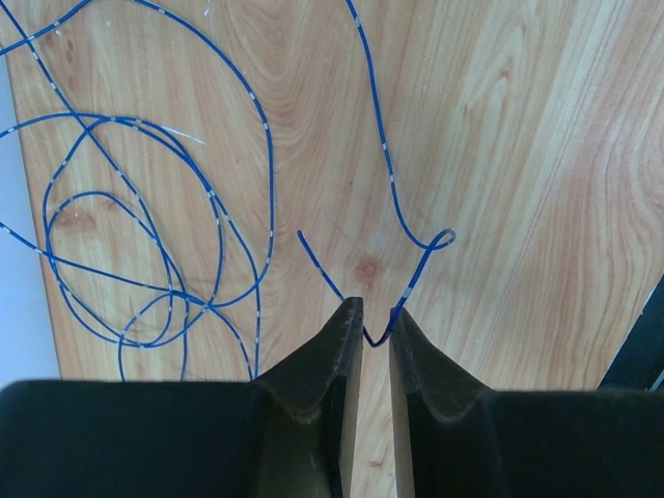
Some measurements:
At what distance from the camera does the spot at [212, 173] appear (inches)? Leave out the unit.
8.5

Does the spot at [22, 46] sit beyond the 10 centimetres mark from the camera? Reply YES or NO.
YES

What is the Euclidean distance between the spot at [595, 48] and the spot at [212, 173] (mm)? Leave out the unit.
164

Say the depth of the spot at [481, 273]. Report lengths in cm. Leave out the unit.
18.8

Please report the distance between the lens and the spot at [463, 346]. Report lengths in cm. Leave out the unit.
20.8

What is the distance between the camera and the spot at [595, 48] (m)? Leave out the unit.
0.139

